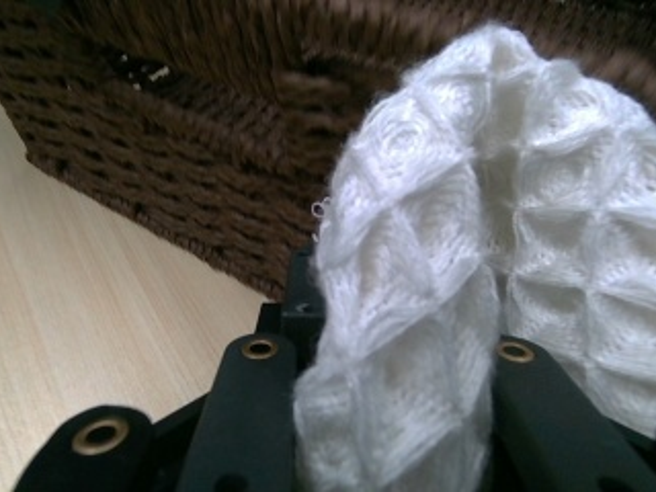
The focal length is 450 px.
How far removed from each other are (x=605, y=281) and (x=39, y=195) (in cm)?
24.2

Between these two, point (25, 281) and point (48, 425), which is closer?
point (48, 425)

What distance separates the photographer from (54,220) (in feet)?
0.687

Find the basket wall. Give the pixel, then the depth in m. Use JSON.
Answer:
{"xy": [148, 132], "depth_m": 0.157}

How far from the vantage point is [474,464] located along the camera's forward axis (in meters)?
0.064

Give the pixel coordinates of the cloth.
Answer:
(488, 267)

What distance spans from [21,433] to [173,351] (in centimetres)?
5.4

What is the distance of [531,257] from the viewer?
83 millimetres

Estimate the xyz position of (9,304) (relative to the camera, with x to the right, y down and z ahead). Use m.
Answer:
(-0.130, 0.024, 0.177)

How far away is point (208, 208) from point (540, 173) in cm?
12.4

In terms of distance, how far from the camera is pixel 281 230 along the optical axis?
0.157m

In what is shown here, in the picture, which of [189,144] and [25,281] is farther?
[25,281]

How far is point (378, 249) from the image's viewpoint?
0.064 m

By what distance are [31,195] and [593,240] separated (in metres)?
0.243

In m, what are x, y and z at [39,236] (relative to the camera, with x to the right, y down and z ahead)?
(-0.133, -0.004, 0.202)

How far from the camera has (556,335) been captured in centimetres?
8.6

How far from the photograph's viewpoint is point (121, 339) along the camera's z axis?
169 mm

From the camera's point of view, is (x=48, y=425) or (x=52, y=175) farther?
(x=52, y=175)

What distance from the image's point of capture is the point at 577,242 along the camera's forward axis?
7.9 cm
